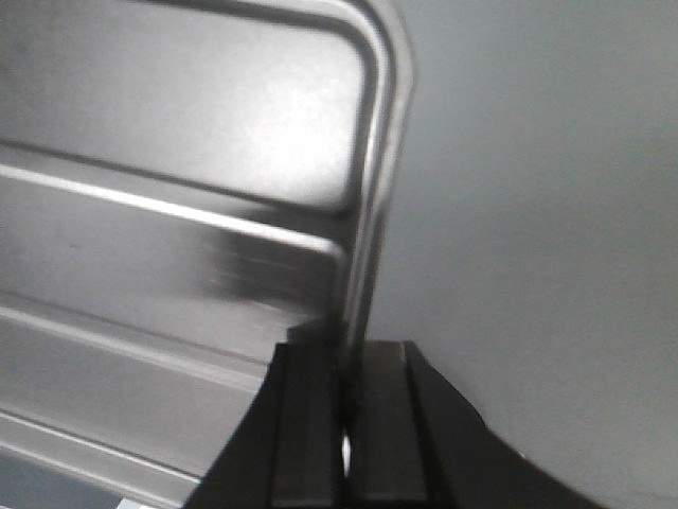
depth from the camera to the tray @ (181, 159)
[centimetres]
about 12.1 centimetres
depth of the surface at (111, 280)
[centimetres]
about 13.2 centimetres
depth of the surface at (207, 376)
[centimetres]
about 13.5 centimetres
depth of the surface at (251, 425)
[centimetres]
about 8.1 centimetres
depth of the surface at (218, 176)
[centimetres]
about 12.0 centimetres
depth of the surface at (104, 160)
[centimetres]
about 12.4 centimetres
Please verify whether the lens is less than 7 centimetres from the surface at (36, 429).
no
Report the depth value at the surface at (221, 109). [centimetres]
about 11.7 centimetres
